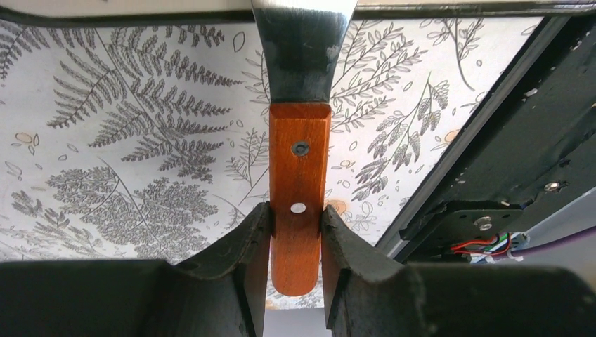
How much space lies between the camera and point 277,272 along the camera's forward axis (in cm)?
14.9

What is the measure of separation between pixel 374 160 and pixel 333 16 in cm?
12.1

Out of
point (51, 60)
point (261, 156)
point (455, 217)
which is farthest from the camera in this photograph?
point (455, 217)

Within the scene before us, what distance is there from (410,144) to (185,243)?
206mm

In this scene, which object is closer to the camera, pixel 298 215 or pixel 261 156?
pixel 298 215

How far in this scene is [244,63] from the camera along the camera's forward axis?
13.4 centimetres

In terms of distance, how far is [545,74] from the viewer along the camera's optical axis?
15.2cm

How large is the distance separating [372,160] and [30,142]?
195 mm

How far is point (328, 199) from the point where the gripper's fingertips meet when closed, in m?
0.082

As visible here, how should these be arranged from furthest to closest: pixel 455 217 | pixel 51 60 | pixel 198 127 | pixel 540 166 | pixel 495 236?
pixel 495 236 → pixel 455 217 → pixel 540 166 → pixel 198 127 → pixel 51 60

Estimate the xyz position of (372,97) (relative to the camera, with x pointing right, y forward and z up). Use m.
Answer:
(0.038, 0.155, 0.038)

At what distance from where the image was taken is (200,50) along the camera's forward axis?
12.8 centimetres

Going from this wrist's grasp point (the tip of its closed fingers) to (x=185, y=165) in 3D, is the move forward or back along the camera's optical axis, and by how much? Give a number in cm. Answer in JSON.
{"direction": "forward", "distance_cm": 3.6}

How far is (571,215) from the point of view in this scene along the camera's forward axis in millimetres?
274

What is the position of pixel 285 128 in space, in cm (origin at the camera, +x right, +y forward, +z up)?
(-0.5, 10.8, 1.5)

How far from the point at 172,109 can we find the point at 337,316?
124 mm

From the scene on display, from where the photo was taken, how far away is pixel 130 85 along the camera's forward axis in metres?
0.138

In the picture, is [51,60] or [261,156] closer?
[51,60]

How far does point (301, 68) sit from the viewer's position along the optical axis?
3.92 inches

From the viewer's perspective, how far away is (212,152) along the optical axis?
17.8 centimetres

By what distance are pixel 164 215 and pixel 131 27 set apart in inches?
5.78

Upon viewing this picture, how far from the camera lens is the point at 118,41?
0.122 m

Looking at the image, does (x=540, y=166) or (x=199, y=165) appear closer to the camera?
(x=199, y=165)

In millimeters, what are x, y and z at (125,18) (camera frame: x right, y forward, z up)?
(-67, 115, 59)

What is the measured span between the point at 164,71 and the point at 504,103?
17.7 centimetres

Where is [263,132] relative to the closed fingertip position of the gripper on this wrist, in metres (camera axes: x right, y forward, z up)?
(-0.018, 0.019, 0.041)

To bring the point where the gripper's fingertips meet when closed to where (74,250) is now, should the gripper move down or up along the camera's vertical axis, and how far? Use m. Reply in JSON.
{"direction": "down", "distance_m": 0.050}
